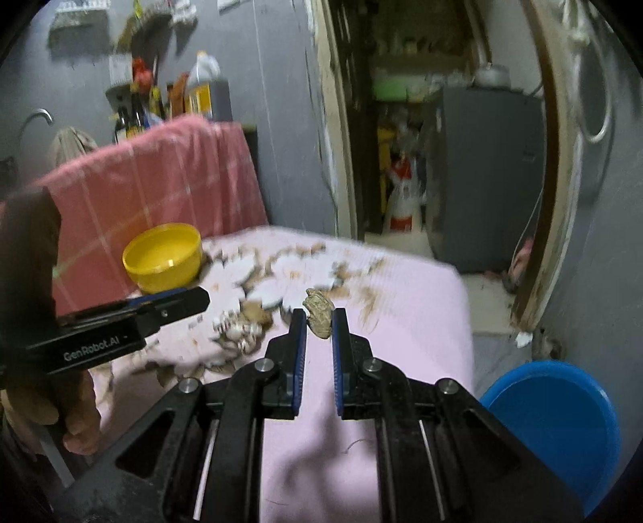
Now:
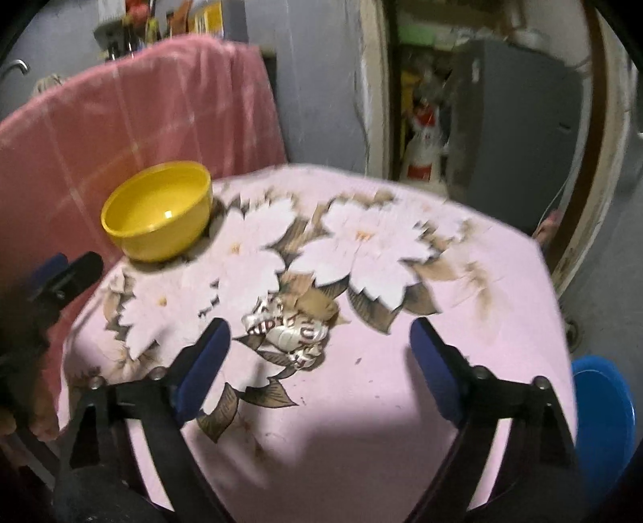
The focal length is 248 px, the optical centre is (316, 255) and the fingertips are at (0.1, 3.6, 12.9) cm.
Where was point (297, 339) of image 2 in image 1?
[240, 332]
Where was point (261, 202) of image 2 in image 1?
[235, 255]
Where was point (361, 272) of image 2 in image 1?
[289, 298]
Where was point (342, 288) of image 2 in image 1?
[277, 309]
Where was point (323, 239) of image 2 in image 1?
[270, 278]
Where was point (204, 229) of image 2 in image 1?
[196, 274]
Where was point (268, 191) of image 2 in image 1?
[240, 247]
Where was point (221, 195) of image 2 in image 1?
[209, 250]
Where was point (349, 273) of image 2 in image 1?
[281, 299]
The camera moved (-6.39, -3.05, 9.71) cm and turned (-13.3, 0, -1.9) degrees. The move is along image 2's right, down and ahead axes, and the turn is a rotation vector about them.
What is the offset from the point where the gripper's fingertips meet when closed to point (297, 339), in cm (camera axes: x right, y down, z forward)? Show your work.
Same point in image 1: (240, 332)
Lens distortion: small
With the camera's turn undone = (240, 332) rotated by (13.3, 0, 1.9) degrees = (242, 270)
Disparity in y = 270 - 339 = -69 px
Pixels from centre = 270 - 255 = 15 px
Depth = (focal length * move down - pixels from centre * move ahead) / disparity = (248 * (-3.05) - 15 * 9.71) / (-69) = (-756.4 - 145.65) / (-69) = -902.05 / (-69) = 13.1 cm
Right of the camera ~ -1.0 cm
Down from the camera ~ 4.6 cm
From the fingertips = (right, down, depth) - fingertips = (-1.0, 4.6, 13.1) - (0.1, 3.6, 12.9) = (-1.1, 1.0, 0.2) cm
Is that point where the fingertips would close? yes
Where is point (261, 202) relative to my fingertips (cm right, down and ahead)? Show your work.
Same point in image 1: (235, 255)
Lens distortion: too large to triangulate
Estimated depth ~ 26.4 cm
Right of the camera ~ -6.0 cm
Down from the camera ~ -5.8 cm
From the fingertips = (right, down, depth) - fingertips = (-6.0, -5.8, 26.4) - (0.1, 3.6, 12.9) = (-6.1, -9.4, 13.5) cm
Is that point where the fingertips would close? no
